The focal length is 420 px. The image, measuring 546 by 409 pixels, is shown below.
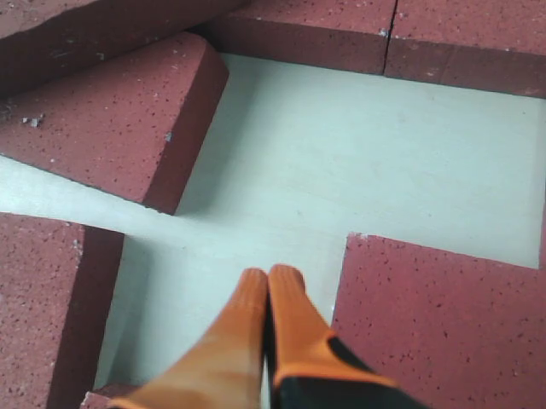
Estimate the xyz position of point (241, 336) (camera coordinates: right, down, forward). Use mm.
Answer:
(-6, 28, 80)

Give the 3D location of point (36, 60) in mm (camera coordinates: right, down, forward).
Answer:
(-151, -81, 273)

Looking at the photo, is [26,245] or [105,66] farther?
[105,66]

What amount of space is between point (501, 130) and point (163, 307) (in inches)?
10.11

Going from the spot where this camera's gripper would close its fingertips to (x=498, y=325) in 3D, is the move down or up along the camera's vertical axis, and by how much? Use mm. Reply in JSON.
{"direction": "down", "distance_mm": 37}

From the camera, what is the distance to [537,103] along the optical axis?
28.0cm

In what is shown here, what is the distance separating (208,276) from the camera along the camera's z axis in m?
0.291

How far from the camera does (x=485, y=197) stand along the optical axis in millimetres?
272

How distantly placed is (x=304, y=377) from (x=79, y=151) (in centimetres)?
25.5

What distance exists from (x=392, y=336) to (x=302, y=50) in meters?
0.195

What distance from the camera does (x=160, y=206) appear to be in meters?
0.285

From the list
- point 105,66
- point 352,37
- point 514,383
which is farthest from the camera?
point 105,66

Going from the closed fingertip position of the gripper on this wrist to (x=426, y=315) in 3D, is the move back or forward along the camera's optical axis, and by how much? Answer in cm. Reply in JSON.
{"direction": "forward", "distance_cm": 9.6}

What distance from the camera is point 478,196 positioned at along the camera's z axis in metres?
0.273

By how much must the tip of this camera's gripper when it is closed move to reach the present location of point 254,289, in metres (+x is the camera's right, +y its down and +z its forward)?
(-0.003, -0.008, -0.021)

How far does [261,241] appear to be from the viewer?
29.1 centimetres

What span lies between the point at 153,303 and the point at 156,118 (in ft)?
0.420

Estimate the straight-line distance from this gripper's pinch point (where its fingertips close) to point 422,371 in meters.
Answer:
0.132

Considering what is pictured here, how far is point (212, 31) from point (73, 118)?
114mm

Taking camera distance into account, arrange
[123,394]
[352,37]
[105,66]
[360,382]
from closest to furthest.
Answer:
[360,382]
[123,394]
[352,37]
[105,66]

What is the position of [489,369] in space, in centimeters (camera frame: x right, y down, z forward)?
(10.5, 8.9, 20.6)

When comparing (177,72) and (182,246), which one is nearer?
(177,72)

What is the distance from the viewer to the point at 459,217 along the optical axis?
0.272m

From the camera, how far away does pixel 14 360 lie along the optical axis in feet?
0.820

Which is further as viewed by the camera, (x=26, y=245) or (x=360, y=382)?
(x=26, y=245)

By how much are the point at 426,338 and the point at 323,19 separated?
0.195 m

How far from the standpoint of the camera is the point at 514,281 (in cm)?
21.3
